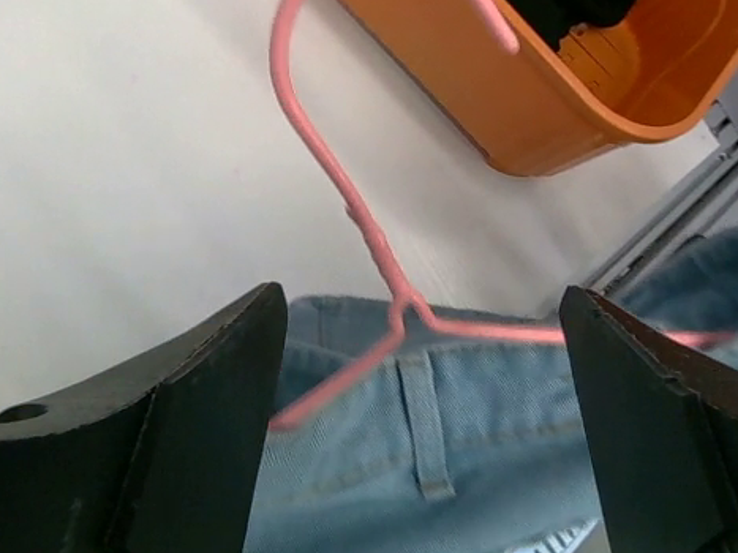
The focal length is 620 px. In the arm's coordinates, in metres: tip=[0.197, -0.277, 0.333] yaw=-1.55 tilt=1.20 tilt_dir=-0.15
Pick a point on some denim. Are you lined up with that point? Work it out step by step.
Denim: at (451, 460)
Going straight down, the gripper lands at: (244, 374)
Offset right in the image ≈ 0.052 m
Offset up in the image ≈ -0.043 m
Image right, in the arm's axes = (cos(yaw), sin(yaw)) = (cos(-1.55), sin(-1.55)) = (0.021, -1.000)
Image up, in the arm's axes = (-sin(yaw), cos(yaw)) = (1.000, 0.021)
Move = offset right × image right + offset up × image up = 0.052 × (0.021, -1.000) + (-0.043) × (1.000, 0.021) = (-0.042, -0.053) m
Target = tip + move = (0.197, -0.277) + (-0.042, -0.053) = (0.155, -0.330) m
Distance to move = √((-0.042)² + (-0.053)²) = 0.068 m
Lined up (within 0.02 m)? 0.068 ≥ 0.02, so no
